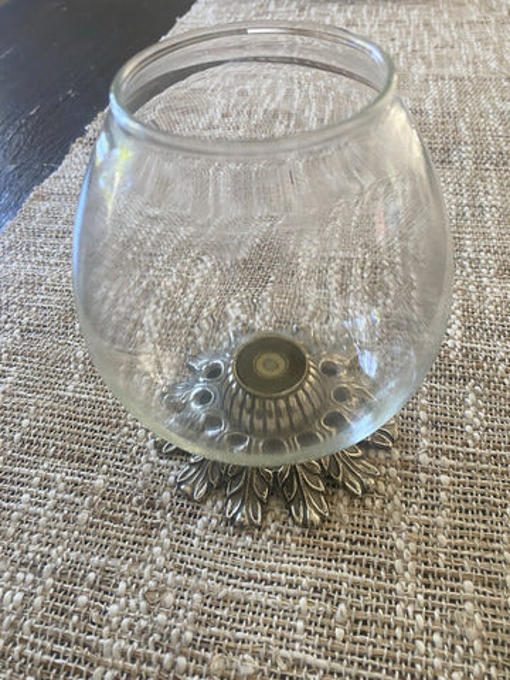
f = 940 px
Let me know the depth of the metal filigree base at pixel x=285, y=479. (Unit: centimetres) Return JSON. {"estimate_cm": 27.7}
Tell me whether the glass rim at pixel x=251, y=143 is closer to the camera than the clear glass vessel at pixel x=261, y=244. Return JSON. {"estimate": true}
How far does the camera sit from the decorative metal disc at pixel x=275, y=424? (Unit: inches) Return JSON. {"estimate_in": 11.0}
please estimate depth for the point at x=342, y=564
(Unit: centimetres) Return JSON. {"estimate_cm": 26.3}
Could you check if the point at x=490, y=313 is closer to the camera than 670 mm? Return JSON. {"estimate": true}
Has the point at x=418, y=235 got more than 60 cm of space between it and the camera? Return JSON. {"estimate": false}
